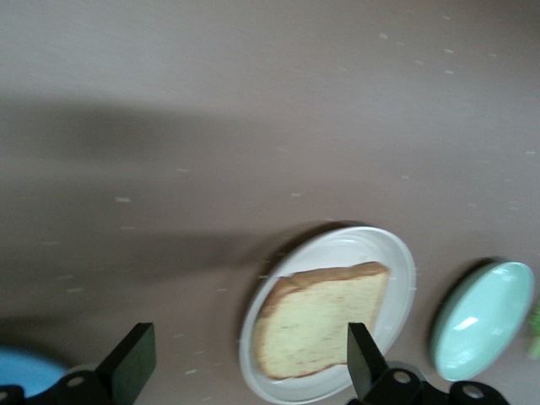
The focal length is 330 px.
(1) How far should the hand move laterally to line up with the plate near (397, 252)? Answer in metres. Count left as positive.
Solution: -0.139
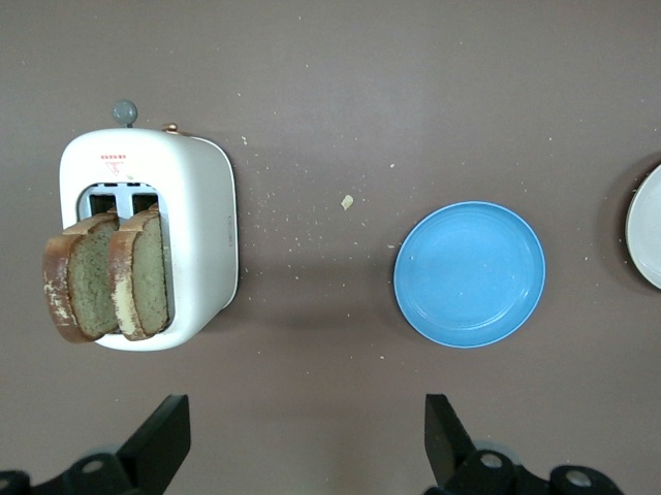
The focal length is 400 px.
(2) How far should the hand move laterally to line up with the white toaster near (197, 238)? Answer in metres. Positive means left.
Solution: 0.124
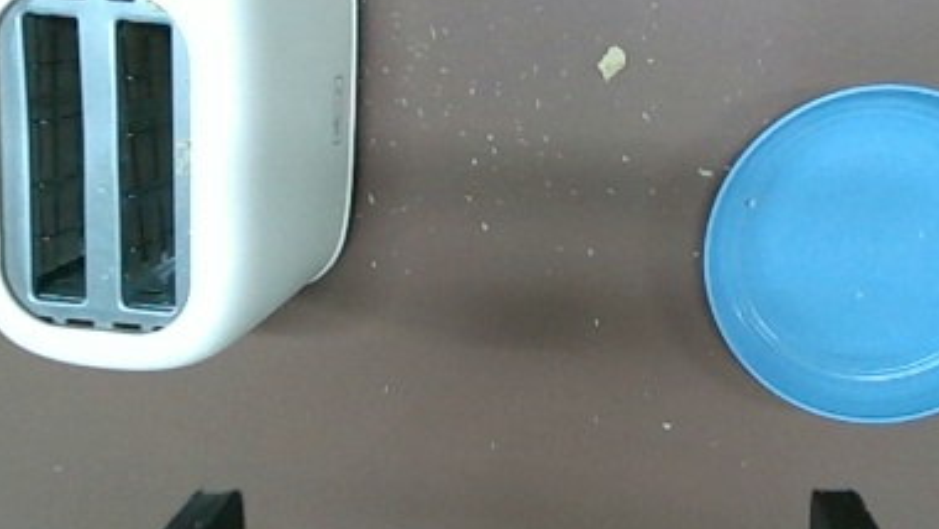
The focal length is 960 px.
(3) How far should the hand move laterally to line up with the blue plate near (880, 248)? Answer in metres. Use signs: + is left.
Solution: -0.178
